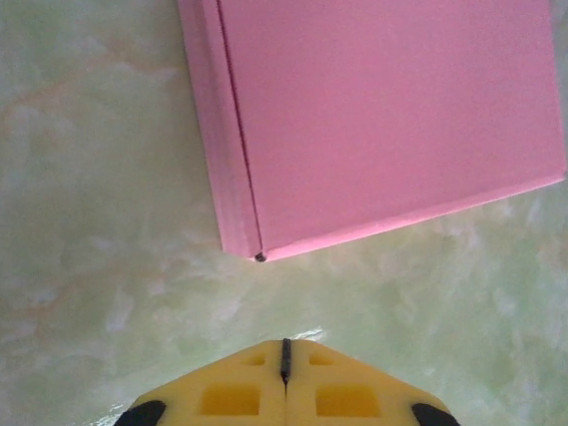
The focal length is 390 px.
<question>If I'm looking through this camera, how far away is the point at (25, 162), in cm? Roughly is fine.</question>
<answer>Looks like 12 cm.</answer>
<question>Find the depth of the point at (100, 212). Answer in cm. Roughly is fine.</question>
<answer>The camera is 13 cm from the point at (100, 212).</answer>
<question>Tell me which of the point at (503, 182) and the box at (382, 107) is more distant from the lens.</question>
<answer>the point at (503, 182)</answer>
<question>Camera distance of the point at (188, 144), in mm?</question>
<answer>147 mm.</answer>
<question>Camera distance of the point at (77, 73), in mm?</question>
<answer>That's 129 mm.</answer>
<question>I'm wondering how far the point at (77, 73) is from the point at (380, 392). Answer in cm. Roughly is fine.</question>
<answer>My estimate is 13 cm.</answer>
